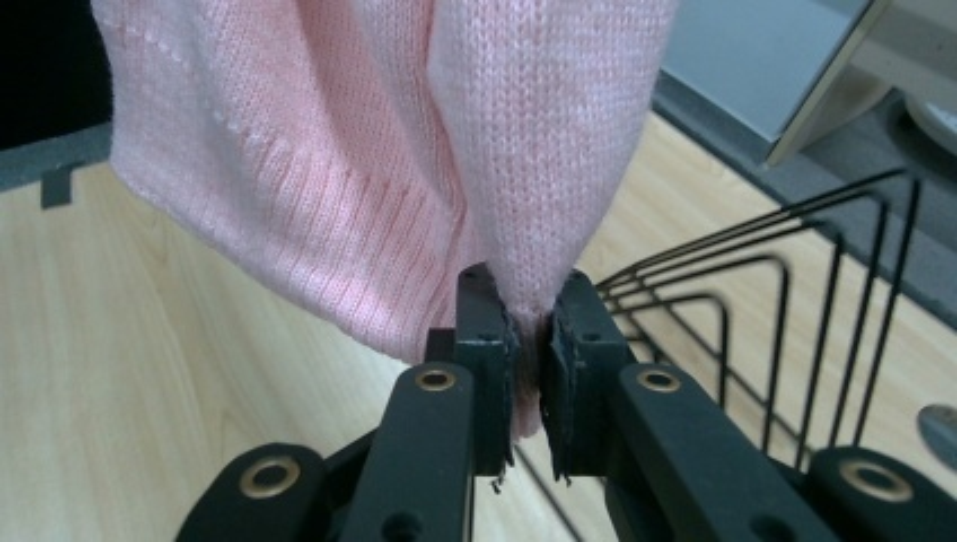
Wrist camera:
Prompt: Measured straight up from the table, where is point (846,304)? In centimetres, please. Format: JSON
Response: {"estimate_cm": 0.0}

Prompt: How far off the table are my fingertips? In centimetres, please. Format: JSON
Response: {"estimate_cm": 21.0}

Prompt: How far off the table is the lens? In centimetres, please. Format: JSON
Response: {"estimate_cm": 30.3}

